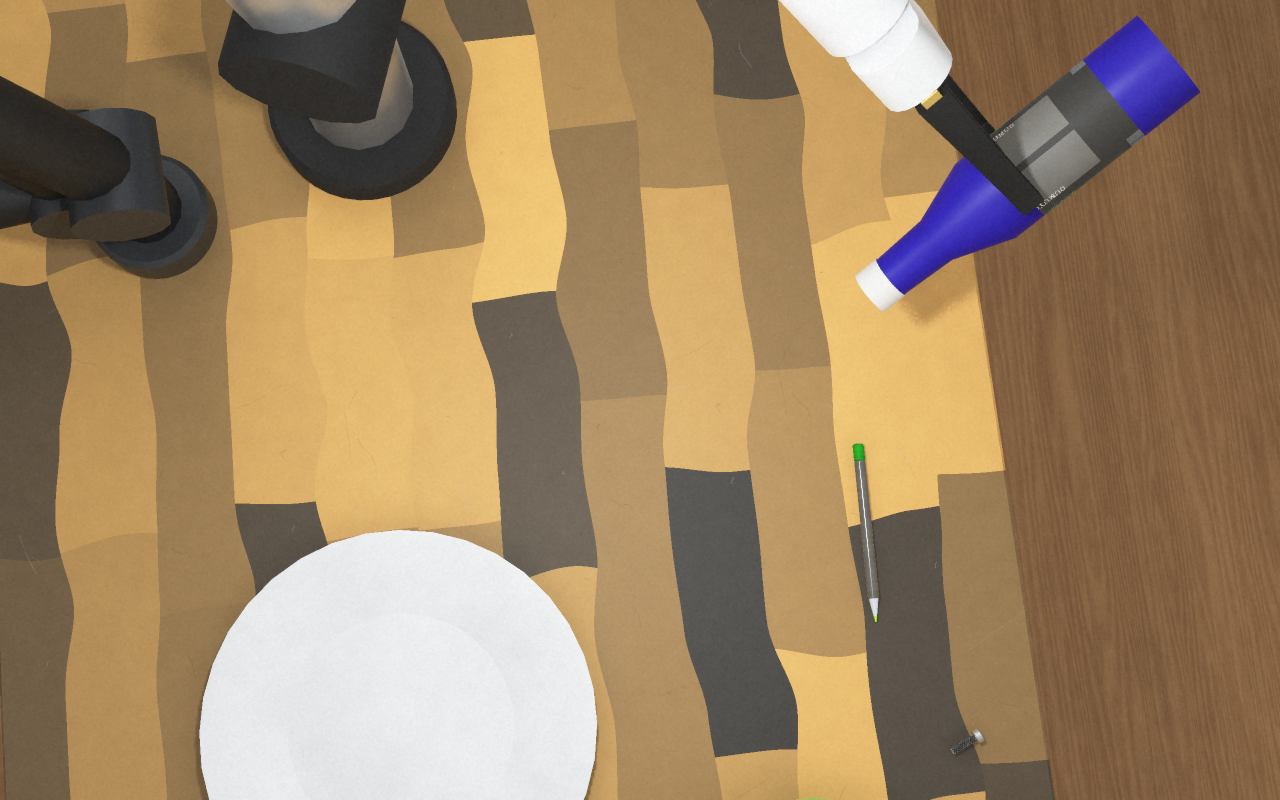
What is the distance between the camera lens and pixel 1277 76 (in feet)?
6.679

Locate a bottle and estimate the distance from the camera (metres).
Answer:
(1044, 154), 1.029 metres

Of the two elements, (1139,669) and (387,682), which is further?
(1139,669)

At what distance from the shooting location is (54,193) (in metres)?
1.092

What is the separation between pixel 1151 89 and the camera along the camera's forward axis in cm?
100.8

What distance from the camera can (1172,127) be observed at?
2.024 meters

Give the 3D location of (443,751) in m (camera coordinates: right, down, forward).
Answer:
(-0.131, 0.235, 1.145)

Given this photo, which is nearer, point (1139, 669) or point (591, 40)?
point (591, 40)

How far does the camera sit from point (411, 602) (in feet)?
3.807

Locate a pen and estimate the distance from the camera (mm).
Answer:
(866, 527), 1169 mm

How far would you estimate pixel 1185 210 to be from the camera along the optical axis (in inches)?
78.97

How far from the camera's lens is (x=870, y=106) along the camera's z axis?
1.232 m

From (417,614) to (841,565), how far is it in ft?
0.954

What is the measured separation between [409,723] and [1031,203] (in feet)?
1.731

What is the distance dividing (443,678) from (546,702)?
0.236ft

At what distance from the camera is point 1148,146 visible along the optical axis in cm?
202.0

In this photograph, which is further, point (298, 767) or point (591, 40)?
point (591, 40)

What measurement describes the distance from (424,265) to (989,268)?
0.964 m

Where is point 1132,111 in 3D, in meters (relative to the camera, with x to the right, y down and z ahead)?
(0.292, -0.171, 1.014)
